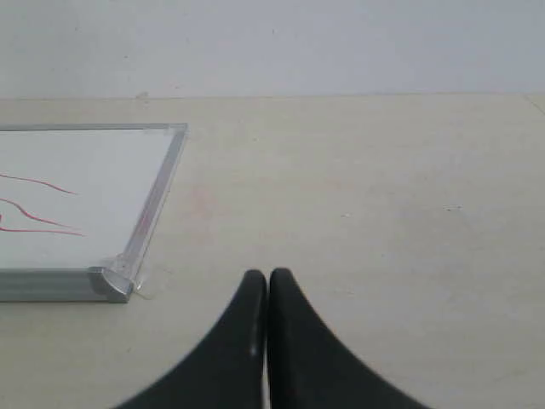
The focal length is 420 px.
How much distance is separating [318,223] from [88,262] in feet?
0.705

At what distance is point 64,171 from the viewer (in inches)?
19.57

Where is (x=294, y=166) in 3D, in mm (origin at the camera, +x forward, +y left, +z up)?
(498, -27, 25)

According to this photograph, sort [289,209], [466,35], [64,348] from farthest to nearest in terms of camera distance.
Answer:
[466,35]
[289,209]
[64,348]

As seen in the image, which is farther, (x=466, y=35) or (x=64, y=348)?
(x=466, y=35)

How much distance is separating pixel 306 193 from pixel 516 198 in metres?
0.215

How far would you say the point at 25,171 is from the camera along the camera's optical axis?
1.639 feet

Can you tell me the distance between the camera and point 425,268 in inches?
14.25

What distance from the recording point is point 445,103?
24.60 inches

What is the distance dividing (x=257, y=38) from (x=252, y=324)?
566mm

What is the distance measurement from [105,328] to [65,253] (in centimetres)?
9.9

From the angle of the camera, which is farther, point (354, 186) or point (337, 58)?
point (337, 58)

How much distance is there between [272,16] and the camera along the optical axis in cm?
57.8

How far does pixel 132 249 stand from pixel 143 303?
62 millimetres

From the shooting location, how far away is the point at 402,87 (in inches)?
25.17

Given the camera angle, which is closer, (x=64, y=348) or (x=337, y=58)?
(x=64, y=348)

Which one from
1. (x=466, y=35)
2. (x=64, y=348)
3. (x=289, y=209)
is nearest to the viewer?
(x=64, y=348)

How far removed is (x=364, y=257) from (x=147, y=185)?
25.0 cm

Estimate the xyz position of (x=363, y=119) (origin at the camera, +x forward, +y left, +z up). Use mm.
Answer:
(592, -129, 96)

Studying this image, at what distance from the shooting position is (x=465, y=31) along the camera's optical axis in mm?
587

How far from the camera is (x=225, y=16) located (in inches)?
22.75

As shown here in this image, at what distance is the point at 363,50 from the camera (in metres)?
0.605

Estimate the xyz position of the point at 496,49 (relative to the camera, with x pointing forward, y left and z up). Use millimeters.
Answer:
(602, -320, 196)
